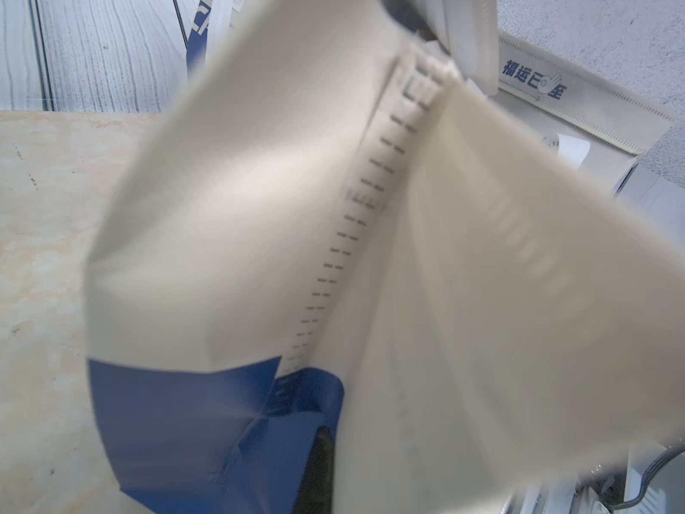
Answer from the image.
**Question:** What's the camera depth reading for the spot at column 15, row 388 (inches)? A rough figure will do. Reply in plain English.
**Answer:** Looking through the camera, the spot at column 15, row 388 is about 7 inches away.

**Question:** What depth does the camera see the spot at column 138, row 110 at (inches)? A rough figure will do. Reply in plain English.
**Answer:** The spot at column 138, row 110 is at a depth of 18 inches.

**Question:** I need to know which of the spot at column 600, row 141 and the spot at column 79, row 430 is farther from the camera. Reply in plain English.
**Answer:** For the spot at column 600, row 141 versus the spot at column 79, row 430, the deeper object is the spot at column 600, row 141.

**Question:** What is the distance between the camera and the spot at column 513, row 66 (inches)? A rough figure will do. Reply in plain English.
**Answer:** Along the camera's viewing axis, the spot at column 513, row 66 is 10 inches out.

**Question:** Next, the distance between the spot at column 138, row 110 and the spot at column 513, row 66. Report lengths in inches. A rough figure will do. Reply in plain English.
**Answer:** In the real scene, the spot at column 138, row 110 and the spot at column 513, row 66 are separated by 20 inches, point to point.

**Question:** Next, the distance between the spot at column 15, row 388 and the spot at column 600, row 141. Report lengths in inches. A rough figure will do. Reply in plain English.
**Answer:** Measured point to point, the spot at column 15, row 388 and the spot at column 600, row 141 are 18 inches apart.

